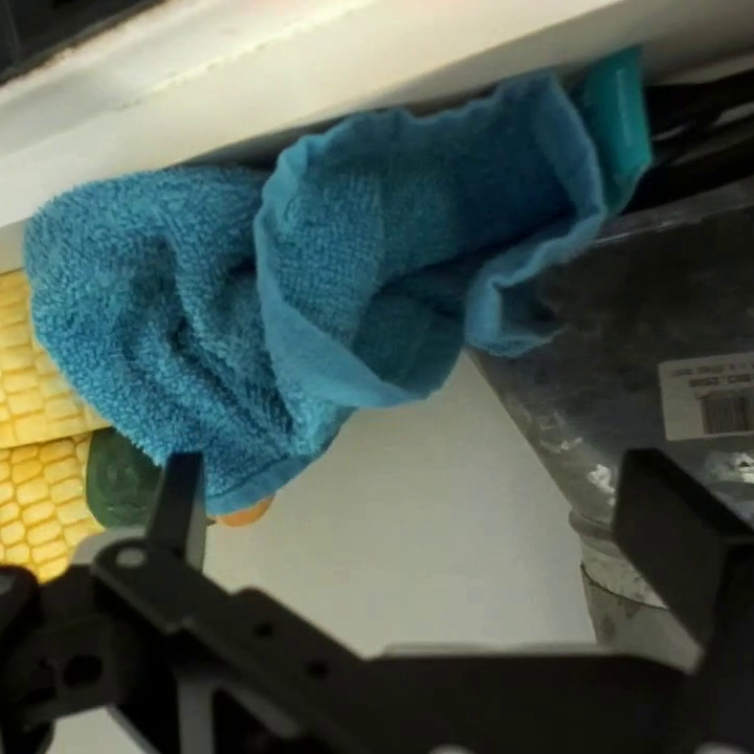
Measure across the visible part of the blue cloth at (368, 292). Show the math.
Real span ≈ 14.9 cm
Edges: (64, 372), (592, 235)
Span in the image = √((592 − 64)² + (372 − 235)²) = 545 px
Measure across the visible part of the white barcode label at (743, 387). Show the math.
Real span ≈ 3.0 cm
Edges: (740, 354), (749, 434)
Span in the image = √((749 − 740)² + (434 − 354)²) = 81 px
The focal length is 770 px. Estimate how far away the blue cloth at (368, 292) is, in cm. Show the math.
Depth = focal length × real span ÷ span in the image = 770 × 14.9 ÷ 545 = 21.1 cm
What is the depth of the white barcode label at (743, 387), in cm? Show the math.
Depth = focal length × real span ÷ span in the image = 770 × 3.0 ÷ 81 = 28.5 cm
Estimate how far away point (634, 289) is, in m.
0.308
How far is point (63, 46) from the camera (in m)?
0.181
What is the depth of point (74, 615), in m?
0.110
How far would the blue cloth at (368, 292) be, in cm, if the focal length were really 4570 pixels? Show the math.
Depth = focal length × real span ÷ span in the image = 4570 × 14.9 ÷ 545 = 124.9 cm
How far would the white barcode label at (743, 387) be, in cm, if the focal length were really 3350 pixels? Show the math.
Depth = focal length × real span ÷ span in the image = 3350 × 3.0 ÷ 81 = 124.1 cm
